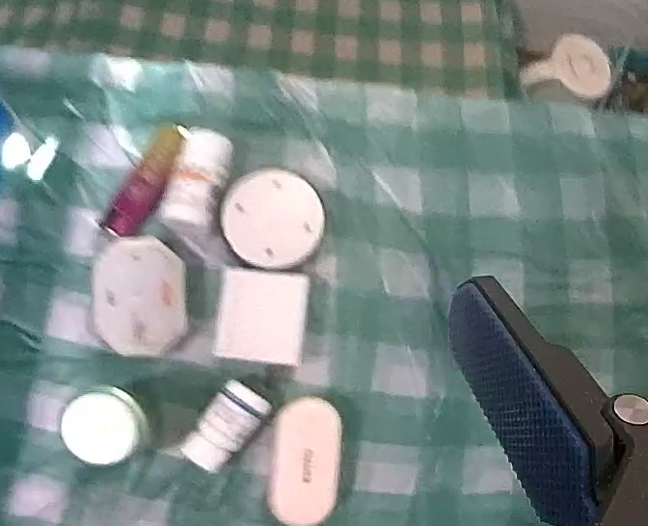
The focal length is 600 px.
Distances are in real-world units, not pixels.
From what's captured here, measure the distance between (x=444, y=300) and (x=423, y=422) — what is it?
7.4cm

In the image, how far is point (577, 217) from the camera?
37.6cm

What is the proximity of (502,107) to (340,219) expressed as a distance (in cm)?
13.9

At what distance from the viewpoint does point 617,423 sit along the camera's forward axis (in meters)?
0.081

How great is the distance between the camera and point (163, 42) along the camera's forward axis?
727mm

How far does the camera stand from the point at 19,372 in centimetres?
32.0

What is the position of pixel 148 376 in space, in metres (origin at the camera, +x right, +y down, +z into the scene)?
(-0.098, 0.068, 0.330)

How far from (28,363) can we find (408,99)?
29.3 centimetres

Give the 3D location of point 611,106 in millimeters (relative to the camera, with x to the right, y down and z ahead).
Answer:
(576, -267, 1045)

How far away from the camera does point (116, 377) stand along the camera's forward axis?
0.327 metres

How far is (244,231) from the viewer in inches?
12.82

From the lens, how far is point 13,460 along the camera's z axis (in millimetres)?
308

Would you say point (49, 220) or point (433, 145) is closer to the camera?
point (49, 220)

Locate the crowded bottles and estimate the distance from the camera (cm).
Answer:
(229,423), 30.7 cm

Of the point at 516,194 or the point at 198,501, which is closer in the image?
the point at 198,501

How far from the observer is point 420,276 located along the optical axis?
36.0cm

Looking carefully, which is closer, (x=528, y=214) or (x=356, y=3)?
(x=528, y=214)

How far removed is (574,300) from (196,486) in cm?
25.4
